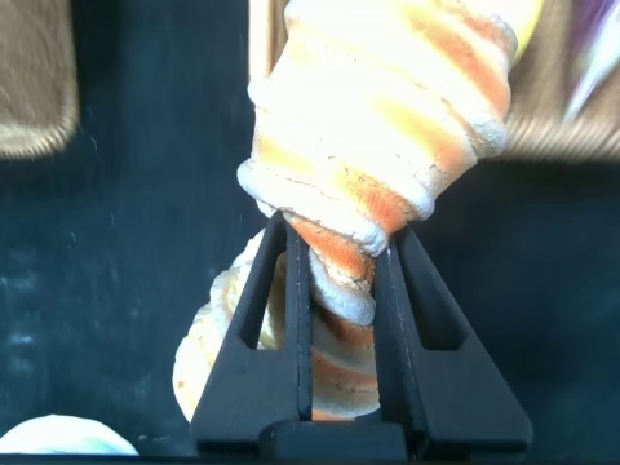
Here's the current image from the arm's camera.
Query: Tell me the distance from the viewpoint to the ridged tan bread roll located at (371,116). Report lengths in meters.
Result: 0.096
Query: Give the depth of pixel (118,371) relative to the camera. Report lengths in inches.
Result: 9.6
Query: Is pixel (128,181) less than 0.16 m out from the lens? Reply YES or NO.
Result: NO
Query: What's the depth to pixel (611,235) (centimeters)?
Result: 22.9
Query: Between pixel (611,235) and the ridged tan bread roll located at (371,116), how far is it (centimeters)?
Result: 20.2
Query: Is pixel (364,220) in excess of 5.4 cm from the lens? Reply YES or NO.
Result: YES
